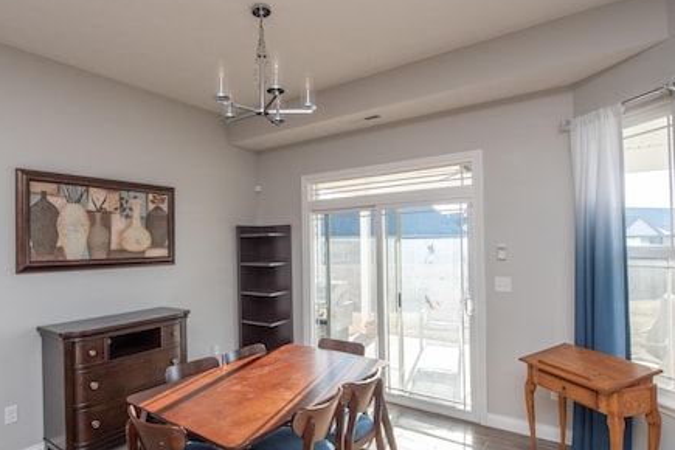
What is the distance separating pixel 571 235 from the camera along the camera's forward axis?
10.3 ft

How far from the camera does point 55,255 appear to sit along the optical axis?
8.82 feet

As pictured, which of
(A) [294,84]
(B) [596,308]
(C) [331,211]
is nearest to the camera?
(B) [596,308]

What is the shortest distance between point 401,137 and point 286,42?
1497mm

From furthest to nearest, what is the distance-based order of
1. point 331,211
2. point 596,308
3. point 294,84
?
point 331,211
point 294,84
point 596,308

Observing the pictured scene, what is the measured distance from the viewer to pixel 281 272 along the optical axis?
4411 millimetres

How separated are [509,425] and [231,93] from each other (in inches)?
145

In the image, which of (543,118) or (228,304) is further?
(228,304)

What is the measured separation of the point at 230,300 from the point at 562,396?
3.10 metres

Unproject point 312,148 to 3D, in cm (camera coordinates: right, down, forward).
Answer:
(-31, -84, 436)

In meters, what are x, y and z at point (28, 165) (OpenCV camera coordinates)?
(-2.26, -0.43, 2.62)

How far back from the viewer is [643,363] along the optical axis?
9.01ft

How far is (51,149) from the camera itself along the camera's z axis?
2.77m

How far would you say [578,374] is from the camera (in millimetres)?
2462

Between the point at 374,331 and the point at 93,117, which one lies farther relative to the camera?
the point at 374,331

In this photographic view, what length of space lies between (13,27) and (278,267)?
121 inches

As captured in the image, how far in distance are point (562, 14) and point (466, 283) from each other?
80.1 inches

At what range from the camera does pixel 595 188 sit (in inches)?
113

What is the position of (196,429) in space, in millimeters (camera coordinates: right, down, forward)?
(-608, 870, 1589)

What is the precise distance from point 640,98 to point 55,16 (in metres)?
3.58

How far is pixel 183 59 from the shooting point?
115 inches

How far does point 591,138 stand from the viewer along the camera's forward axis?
2.91 metres

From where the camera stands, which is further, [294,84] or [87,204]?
[294,84]
